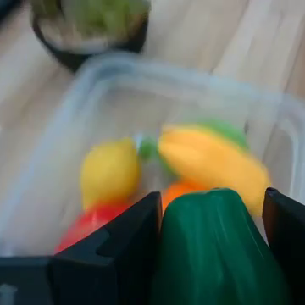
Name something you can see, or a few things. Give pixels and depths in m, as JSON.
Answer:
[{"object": "dark green toy vegetable", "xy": [213, 245], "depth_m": 0.078}]

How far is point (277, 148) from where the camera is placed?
241mm

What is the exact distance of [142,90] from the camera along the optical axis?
281 millimetres

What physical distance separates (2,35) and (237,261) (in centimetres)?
35.7

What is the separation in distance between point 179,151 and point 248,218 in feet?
0.264

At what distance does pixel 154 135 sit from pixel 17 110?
13.4 centimetres

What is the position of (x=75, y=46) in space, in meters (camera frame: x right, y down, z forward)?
(-0.061, -0.086, 0.230)

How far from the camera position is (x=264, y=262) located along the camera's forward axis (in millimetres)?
75

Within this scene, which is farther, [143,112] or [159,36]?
[159,36]

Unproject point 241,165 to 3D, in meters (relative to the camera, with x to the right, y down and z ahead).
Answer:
(0.055, 0.008, 0.166)

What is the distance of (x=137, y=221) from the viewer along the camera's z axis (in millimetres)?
79

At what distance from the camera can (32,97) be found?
0.285m

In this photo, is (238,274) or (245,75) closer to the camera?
(238,274)

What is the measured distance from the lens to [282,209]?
3.24 inches

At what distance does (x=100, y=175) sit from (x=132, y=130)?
76 mm

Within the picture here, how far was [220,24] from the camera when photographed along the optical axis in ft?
1.060

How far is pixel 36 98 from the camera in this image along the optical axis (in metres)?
0.283
